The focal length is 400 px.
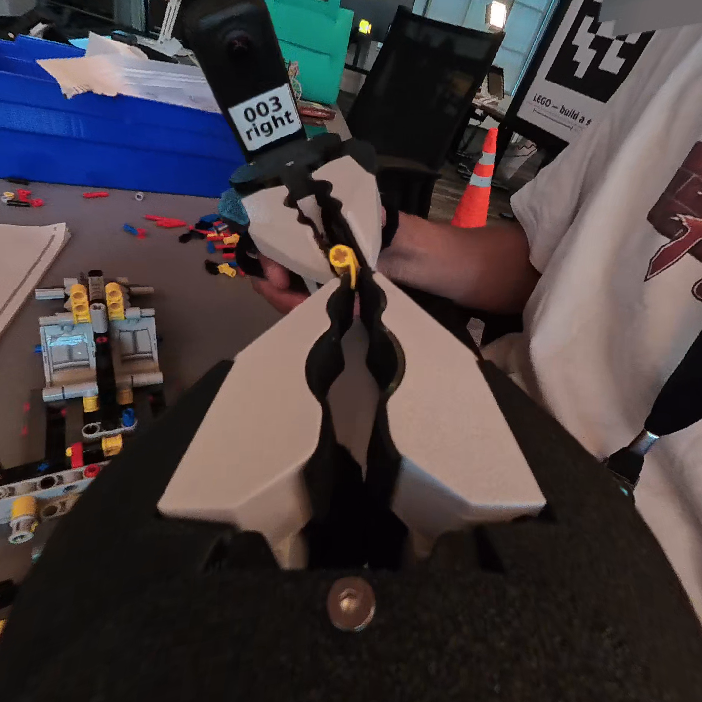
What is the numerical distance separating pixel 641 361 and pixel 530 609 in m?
0.270

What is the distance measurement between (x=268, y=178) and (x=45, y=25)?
2.366 ft

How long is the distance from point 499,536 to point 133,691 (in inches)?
1.95

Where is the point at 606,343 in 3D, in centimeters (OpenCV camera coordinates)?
(18.3, -0.6, 28.1)

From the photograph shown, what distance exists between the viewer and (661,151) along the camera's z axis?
10.27 inches

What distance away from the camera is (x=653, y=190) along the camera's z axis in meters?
0.261

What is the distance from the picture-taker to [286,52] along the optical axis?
3.708ft

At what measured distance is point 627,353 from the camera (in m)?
0.268

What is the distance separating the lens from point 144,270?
0.348 m

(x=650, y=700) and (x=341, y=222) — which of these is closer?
(x=650, y=700)

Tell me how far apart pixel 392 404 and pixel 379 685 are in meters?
0.046

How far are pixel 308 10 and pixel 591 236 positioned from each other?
1.225 m

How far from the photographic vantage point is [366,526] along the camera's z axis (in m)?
0.224

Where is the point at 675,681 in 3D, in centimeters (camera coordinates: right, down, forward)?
(3.8, 3.9, 4.9)

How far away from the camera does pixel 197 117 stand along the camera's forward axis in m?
0.419

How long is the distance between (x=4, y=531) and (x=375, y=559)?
0.556 feet

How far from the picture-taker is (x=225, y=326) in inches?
12.63

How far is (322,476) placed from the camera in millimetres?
74

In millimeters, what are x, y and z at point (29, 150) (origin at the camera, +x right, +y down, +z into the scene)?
(-319, -200, 390)
